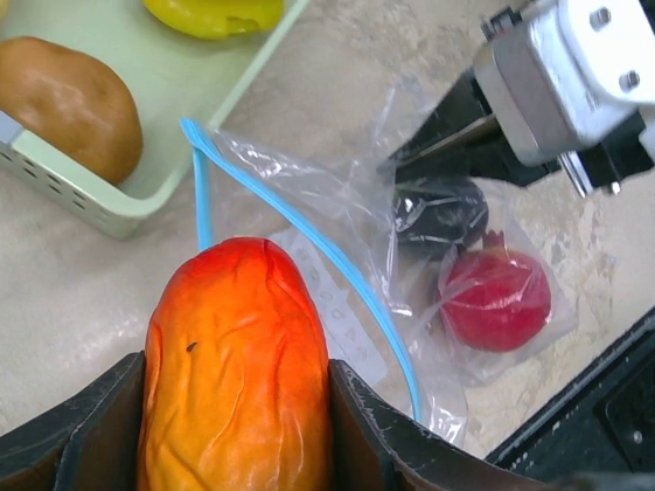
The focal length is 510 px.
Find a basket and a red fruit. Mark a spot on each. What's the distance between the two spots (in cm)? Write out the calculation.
Basket: pixel (188, 75), depth ≈ 33.8 cm
Red fruit: pixel (497, 292), depth ≈ 32.5 cm
Offset across the image ≈ 25.0 cm
Depth offset = 33.8 - 32.5 = 1.3 cm
Straight-line distance = sqrt(offset across the image^2 + depth offset^2) = sqrt(25.0^2 + 1.3^2) = 25.0 cm
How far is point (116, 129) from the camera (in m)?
0.259
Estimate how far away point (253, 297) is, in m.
0.124
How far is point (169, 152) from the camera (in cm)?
32.0
